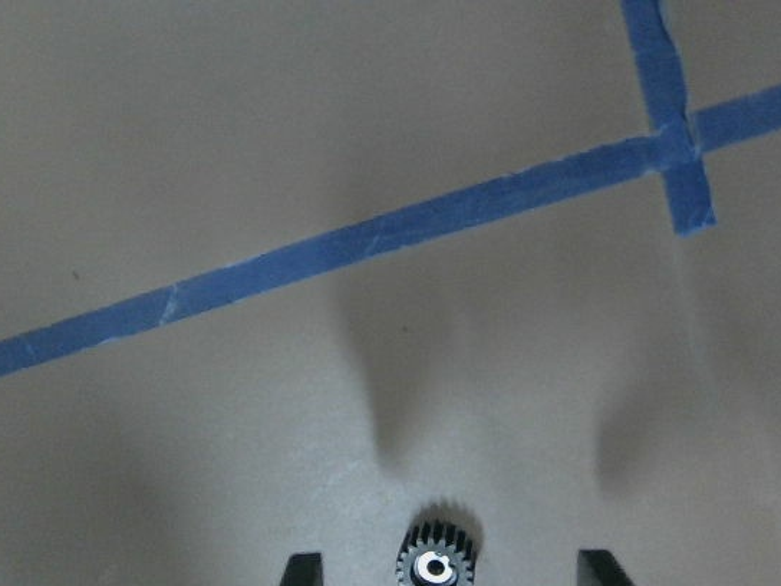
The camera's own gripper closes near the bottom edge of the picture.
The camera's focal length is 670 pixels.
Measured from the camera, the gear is 0.19 meters away.
